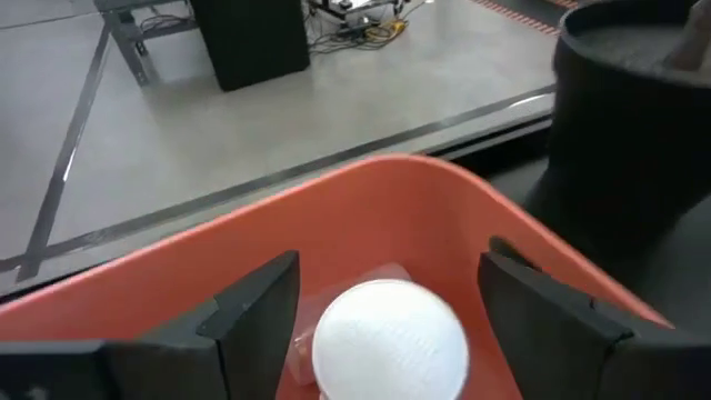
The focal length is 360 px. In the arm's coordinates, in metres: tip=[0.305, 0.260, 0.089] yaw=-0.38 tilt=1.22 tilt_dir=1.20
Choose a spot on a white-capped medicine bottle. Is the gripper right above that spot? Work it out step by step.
White-capped medicine bottle: pixel (388, 340)
Where the gripper would land: (390, 287)
Error right in the picture ≈ -0.002 m
Error up in the picture ≈ -0.017 m
Picture right, in the arm's axes = (cos(yaw), sin(yaw)) = (cos(-0.38), sin(-0.38)) = (0.929, -0.371)
Picture up, in the arm's axes = (-sin(yaw), cos(yaw)) = (0.371, 0.929)
Move = error right × picture right + error up × picture up = -0.002 × (0.929, -0.371) + (-0.017) × (0.371, 0.929) = (-0.008, -0.015) m
Target = tip + move = (0.305, 0.260) + (-0.008, -0.015) = (0.297, 0.245) m
Length of the move = √((-0.008)² + (-0.015)²) = 0.017 m
Lined up (within 0.02 m)? 0.017 < 0.02, so yes
